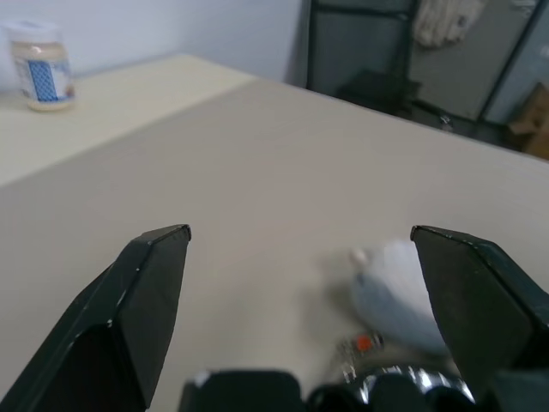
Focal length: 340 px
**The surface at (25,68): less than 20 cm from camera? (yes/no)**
no

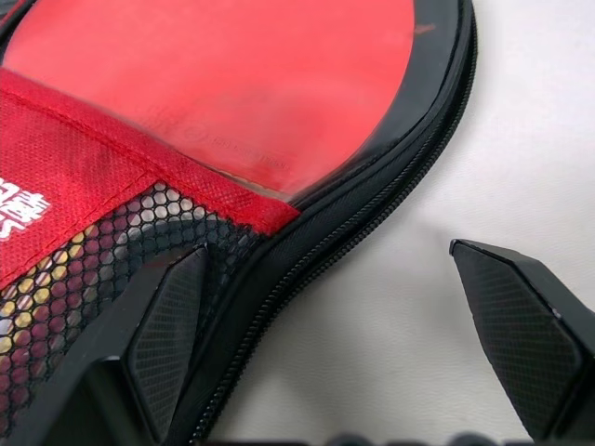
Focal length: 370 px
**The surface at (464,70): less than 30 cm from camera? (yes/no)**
yes

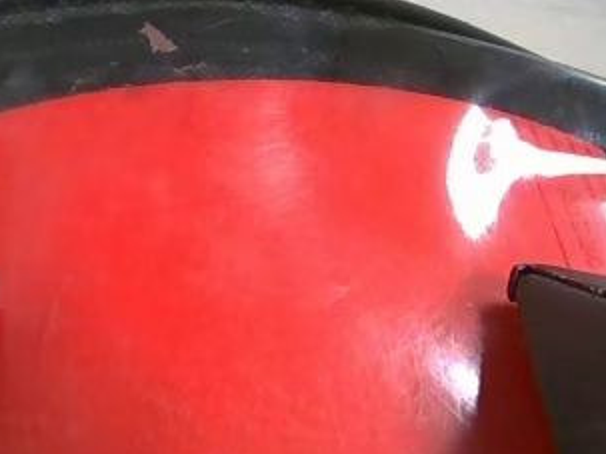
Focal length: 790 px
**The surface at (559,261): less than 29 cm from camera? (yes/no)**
yes

